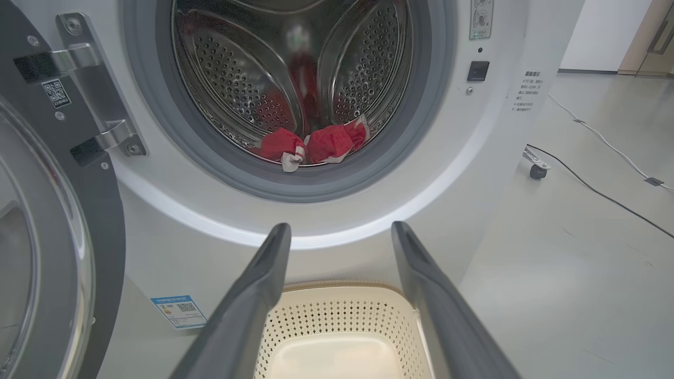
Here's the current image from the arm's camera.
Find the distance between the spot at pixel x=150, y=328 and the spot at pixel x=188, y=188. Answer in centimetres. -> About 30.7 centimetres.
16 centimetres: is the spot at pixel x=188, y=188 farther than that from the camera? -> Yes.
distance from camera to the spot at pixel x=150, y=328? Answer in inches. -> About 17.3 inches.
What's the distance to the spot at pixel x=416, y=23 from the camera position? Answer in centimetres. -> About 25.3 centimetres.
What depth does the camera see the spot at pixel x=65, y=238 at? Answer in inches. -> About 8.3 inches.
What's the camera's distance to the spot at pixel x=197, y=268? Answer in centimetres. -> About 40.0 centimetres.
